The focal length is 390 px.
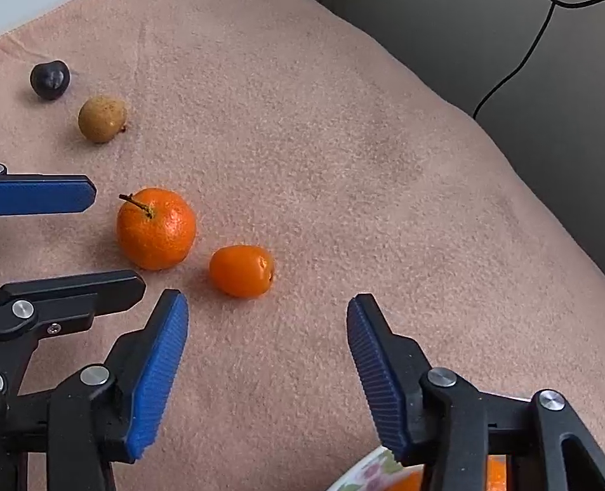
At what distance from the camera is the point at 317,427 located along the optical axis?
15.9 cm

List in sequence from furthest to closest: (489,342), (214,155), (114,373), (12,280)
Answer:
(214,155), (489,342), (12,280), (114,373)

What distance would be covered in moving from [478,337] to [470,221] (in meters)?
0.07

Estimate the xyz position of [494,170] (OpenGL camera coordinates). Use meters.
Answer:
(0.129, 0.046, -0.235)

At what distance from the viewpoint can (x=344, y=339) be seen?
0.582ft

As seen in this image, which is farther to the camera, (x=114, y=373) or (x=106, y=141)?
(x=106, y=141)

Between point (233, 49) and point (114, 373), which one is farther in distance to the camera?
point (233, 49)

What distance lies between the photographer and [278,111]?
0.23m

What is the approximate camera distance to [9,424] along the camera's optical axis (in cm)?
5.9

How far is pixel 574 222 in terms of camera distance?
341 mm

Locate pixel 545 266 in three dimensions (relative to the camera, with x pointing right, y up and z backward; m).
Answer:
(0.154, -0.017, -0.213)

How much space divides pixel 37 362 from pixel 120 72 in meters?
0.19

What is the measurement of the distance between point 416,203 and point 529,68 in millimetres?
220

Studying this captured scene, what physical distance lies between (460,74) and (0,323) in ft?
1.40

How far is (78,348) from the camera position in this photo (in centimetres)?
15.1

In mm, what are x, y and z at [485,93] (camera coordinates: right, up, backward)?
(193, 150, -349)

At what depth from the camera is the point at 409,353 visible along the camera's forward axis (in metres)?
0.09

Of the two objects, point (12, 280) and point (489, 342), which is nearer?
point (12, 280)

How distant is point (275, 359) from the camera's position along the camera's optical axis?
16.9cm

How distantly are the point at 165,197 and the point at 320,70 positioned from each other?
0.15 meters

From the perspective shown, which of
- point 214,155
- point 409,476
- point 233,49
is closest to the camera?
point 409,476

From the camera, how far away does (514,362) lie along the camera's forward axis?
184 mm

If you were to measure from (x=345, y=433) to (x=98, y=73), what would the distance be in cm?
26.0
